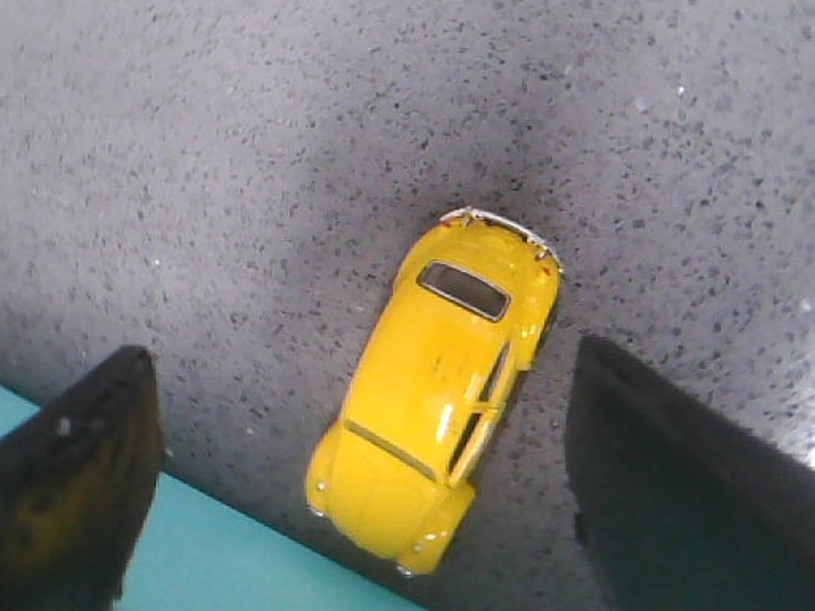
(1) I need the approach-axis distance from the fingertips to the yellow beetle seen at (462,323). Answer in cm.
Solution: Around 9.2 cm forward.
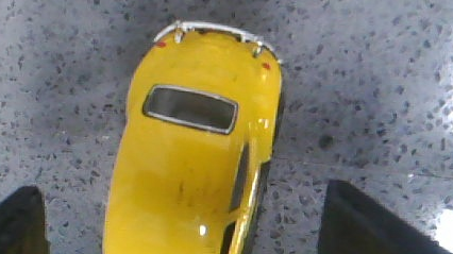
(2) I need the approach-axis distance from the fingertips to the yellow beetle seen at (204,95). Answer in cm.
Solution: Around 3.7 cm forward.
